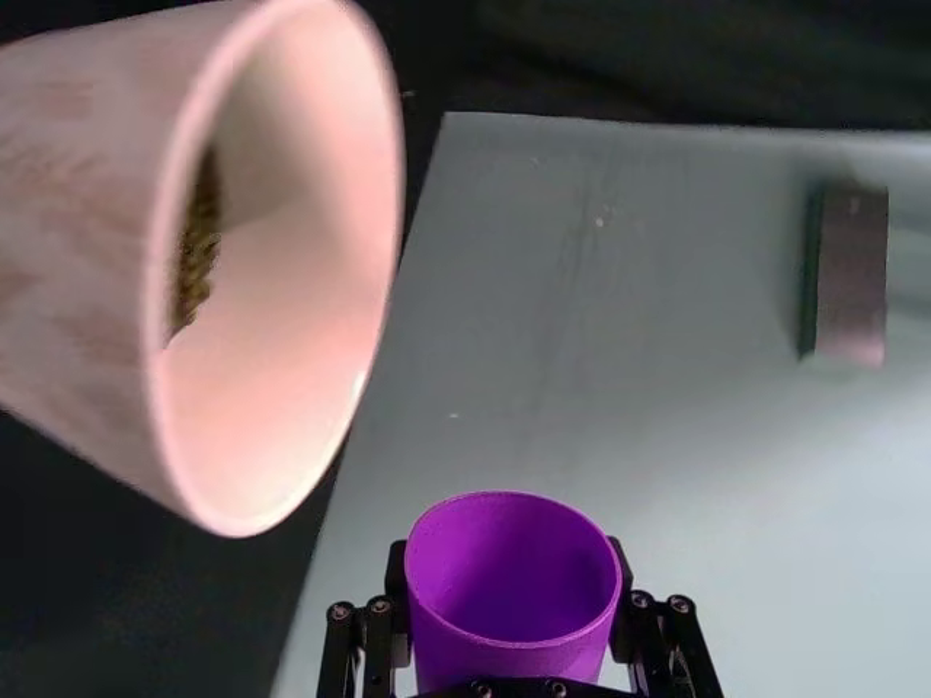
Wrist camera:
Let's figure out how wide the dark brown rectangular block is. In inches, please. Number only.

3.8

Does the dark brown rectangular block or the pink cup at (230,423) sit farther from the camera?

dark brown rectangular block

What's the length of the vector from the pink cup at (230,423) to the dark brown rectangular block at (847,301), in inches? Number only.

32.4

